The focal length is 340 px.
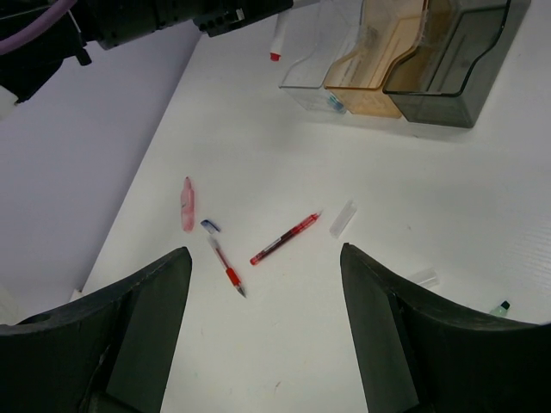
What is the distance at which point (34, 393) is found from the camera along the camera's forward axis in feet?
0.189

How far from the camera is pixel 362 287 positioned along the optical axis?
0.111 m

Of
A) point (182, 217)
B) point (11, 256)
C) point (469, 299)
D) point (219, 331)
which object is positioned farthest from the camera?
point (11, 256)

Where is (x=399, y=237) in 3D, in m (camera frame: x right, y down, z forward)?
(0.125, 0.028, 0.347)

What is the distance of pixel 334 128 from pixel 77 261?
67.8cm

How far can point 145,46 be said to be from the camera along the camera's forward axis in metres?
0.780

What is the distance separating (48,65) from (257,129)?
33.3 cm

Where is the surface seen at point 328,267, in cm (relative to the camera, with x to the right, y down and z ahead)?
(5.8, 6.6, 38.8)

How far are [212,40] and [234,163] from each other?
399 mm

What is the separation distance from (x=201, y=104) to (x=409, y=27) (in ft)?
1.438

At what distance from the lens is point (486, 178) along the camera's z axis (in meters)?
0.313

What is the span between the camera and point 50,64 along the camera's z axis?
264 mm

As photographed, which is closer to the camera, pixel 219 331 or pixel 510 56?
pixel 510 56

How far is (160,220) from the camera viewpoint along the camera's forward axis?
66.0 cm

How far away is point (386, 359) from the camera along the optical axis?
0.088m

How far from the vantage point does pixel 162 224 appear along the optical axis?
2.134ft

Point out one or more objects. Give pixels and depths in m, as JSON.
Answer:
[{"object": "red pen", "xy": [285, 238], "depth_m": 0.436}, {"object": "blue cap", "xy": [210, 225], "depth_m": 0.549}, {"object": "red-grip pen", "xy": [225, 268], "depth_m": 0.493}]

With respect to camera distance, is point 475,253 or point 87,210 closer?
point 475,253
